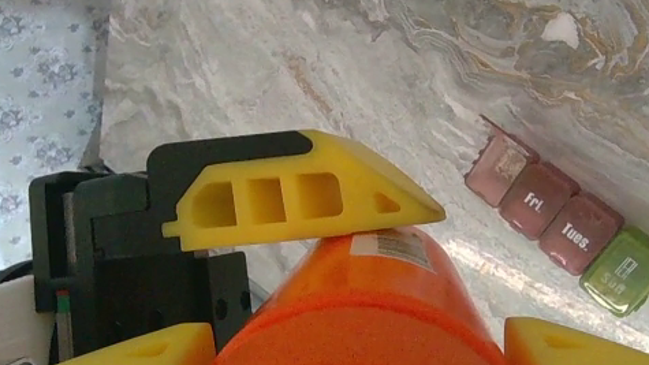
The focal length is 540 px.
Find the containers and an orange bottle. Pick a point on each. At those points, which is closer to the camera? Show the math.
Containers: pixel (571, 216), depth ≈ 28.8 cm
Orange bottle: pixel (370, 364), depth ≈ 6.4 cm
Depths: 6.4 < 28.8
Closer: orange bottle
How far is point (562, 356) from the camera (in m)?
0.075
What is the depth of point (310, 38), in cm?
43.0
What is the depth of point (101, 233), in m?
0.133
